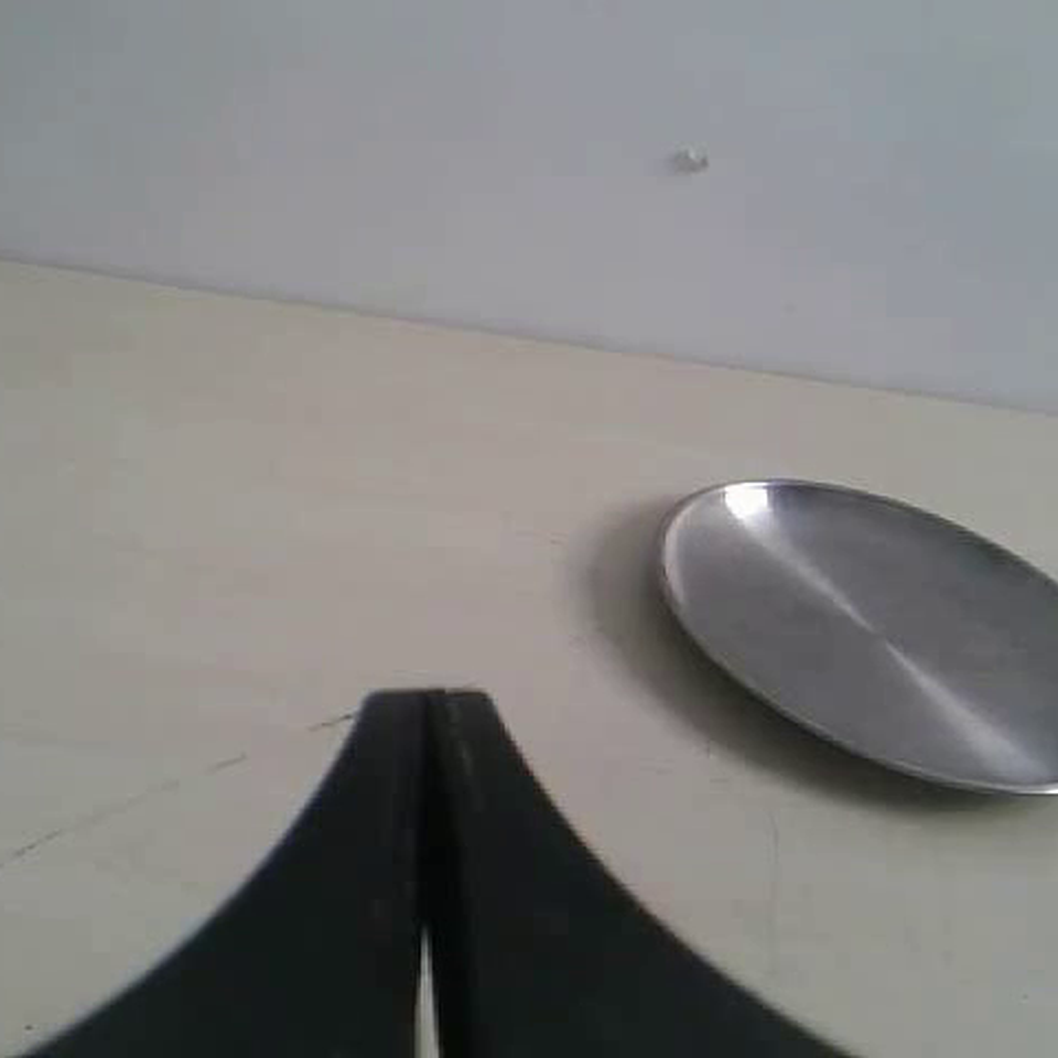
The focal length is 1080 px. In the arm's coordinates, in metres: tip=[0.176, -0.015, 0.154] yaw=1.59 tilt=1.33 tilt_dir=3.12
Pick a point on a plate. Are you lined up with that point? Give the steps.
Plate: at (898, 631)
Where the gripper would land if lowered vertically: below the image
Offset right in the image ≈ 0.241 m
Offset up in the image ≈ 0.280 m
Image right, in the arm's axes = (cos(yaw), sin(yaw)) = (cos(1.59), sin(1.59)) = (-0.019, 1.000)
Image up, in the arm's axes = (-sin(yaw), cos(yaw)) = (-1.000, -0.019)
Move = offset right * image right + offset up * image up = 0.241 * (-0.019, 1.000) + 0.280 * (-1.000, -0.019) = (-0.285, 0.236) m
Target = tip + move = (0.176, -0.015) + (-0.285, 0.236) = (-0.109, 0.221) m
Length of the move = sqrt((-0.285)^2 + 0.236^2) = 0.370 m
Lined up (within 0.02 m)? 0.370 >= 0.02, so no
